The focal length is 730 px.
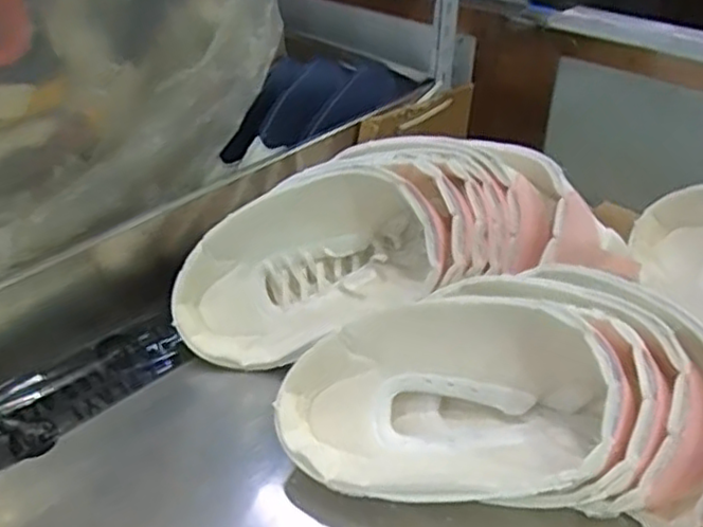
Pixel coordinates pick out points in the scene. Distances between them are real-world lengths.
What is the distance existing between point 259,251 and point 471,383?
0.222 metres

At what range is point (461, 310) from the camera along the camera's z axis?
0.521 metres

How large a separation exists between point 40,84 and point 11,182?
7.8 centimetres

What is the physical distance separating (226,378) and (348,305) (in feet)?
0.391

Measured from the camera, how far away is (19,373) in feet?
1.925

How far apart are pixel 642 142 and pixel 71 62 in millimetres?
553

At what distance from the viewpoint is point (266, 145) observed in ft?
2.428

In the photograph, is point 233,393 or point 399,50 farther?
point 399,50

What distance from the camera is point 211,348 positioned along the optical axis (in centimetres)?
61.0

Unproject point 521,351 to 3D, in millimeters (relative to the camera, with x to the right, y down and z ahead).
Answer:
(121, 63, 517)

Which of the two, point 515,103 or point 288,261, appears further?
point 515,103

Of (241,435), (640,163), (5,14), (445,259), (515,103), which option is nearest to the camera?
(5,14)

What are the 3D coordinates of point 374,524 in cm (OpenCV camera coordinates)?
(1.5, 17.4, 48.5)

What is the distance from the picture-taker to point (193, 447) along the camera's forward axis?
1.752 feet

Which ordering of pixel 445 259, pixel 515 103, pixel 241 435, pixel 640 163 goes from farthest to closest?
pixel 515 103, pixel 640 163, pixel 445 259, pixel 241 435

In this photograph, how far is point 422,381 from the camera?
0.536m

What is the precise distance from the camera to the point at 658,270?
68.5 cm

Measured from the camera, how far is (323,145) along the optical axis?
0.727 meters

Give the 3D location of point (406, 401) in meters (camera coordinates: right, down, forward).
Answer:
(0.041, 0.105, 0.551)

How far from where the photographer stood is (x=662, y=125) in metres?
0.736

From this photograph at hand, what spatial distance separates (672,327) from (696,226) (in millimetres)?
240

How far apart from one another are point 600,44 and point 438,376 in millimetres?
429
